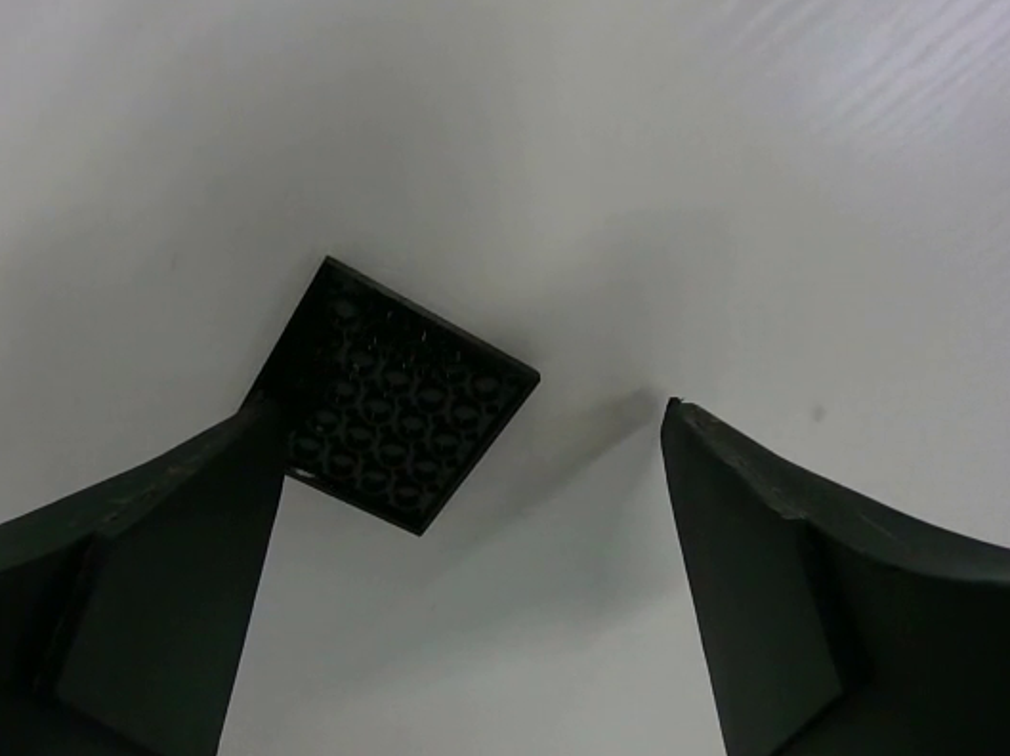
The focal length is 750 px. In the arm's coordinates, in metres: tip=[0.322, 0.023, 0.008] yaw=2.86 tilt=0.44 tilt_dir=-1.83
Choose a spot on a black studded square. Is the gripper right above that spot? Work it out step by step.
Black studded square: pixel (394, 396)
Going straight down, the gripper lands at: (472, 412)
Offset right in the picture ≈ -0.016 m
Offset up in the picture ≈ 0.004 m
Picture right, in the arm's axes = (cos(yaw), sin(yaw)) = (cos(2.86), sin(2.86)) = (-0.961, 0.278)
Picture up, in the arm's axes = (-sin(yaw), cos(yaw)) = (-0.278, -0.961)
Move = offset right * picture right + offset up * picture up = -0.016 * (-0.961, 0.278) + 0.004 * (-0.278, -0.961) = (0.014, -0.008) m
Target = tip + move = (0.322, 0.023) + (0.014, -0.008) = (0.336, 0.015) m
Length of the move = sqrt(0.014^2 + (-0.008)^2) = 0.016 m
Lined up (within 0.02 m)? 0.016 < 0.02, so yes
